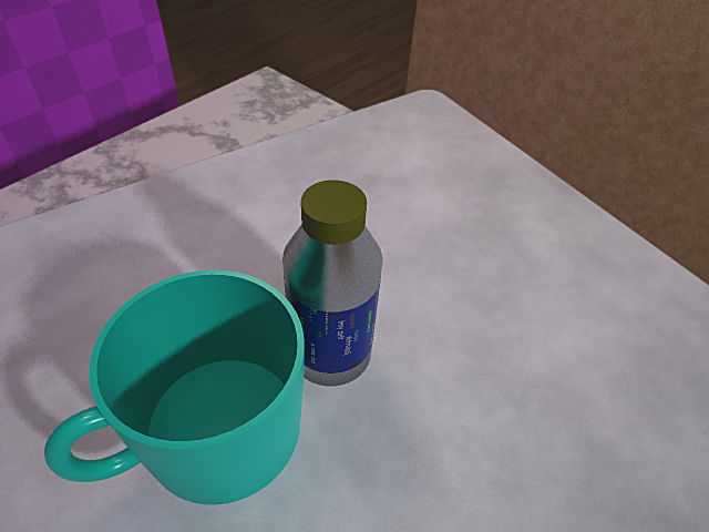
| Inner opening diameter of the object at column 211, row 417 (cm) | 8.7 |
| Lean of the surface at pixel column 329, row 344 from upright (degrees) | 0 |
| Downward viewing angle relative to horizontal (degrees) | 48 |
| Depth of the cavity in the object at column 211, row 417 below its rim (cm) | 7.4 |
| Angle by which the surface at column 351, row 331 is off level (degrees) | 90 |
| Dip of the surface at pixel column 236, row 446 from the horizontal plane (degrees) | 88 |
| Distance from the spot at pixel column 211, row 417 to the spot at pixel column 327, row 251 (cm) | 12.3 |
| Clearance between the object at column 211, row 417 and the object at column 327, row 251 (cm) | 0.6 |
